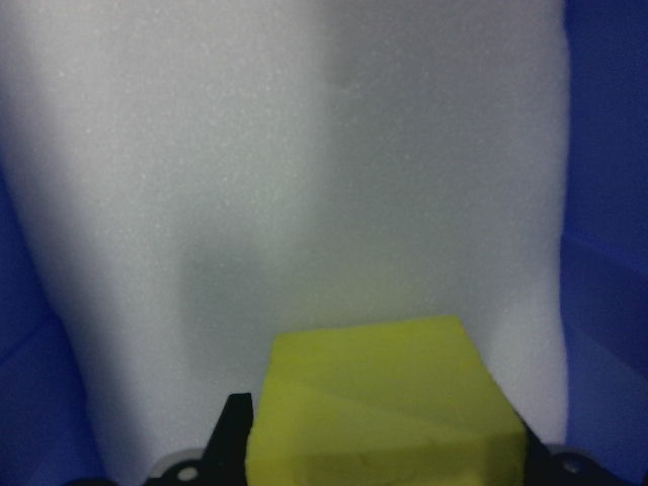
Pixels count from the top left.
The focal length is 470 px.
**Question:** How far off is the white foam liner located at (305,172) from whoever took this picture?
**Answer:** 5.8 in

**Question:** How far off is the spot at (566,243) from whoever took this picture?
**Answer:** 6.1 in

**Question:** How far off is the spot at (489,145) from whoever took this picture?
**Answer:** 5.9 in

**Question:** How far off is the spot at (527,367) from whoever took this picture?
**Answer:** 6.8 in

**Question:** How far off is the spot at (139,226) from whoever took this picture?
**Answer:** 5.9 in

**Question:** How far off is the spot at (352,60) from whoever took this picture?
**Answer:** 5.5 in

